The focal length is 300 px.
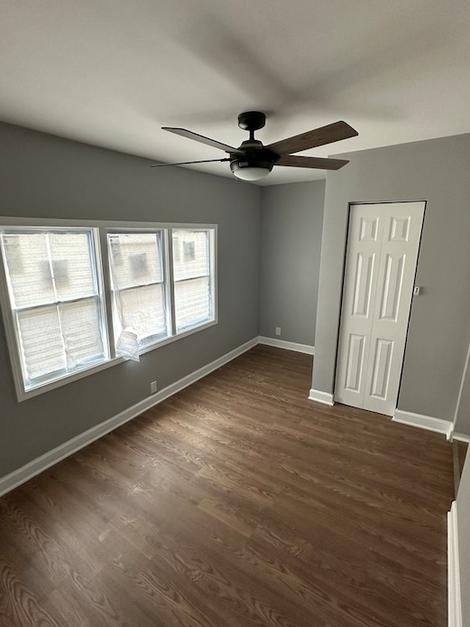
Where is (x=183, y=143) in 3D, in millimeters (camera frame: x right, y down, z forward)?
(-415, -1360, 2382)

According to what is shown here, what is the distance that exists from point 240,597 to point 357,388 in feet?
7.27

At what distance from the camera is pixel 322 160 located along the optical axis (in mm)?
1964

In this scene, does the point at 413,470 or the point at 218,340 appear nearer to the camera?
the point at 413,470

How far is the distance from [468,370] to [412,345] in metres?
0.45

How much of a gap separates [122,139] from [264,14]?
5.43 ft

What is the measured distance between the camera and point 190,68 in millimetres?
1347

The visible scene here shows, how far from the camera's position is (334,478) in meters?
2.36

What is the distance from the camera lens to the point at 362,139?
244cm

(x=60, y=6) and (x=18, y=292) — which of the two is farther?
(x=18, y=292)

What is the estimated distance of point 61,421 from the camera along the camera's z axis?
2490 millimetres

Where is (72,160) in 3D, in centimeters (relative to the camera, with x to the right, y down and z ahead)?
(-126, -119, 230)

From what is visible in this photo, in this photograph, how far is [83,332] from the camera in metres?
2.60

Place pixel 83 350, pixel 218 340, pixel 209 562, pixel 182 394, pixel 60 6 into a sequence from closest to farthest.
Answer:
pixel 60 6 → pixel 209 562 → pixel 83 350 → pixel 182 394 → pixel 218 340

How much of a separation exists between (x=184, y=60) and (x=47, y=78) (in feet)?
2.24

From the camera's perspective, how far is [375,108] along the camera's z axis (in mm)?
1813

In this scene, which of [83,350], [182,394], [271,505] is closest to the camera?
[271,505]

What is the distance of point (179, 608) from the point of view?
5.00 feet

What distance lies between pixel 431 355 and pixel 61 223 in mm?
3343

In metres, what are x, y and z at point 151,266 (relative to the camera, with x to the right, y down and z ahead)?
(-0.88, -0.49, 3.12)

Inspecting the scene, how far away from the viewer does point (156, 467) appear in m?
2.44

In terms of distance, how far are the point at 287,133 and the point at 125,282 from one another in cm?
189

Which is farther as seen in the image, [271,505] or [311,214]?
[311,214]
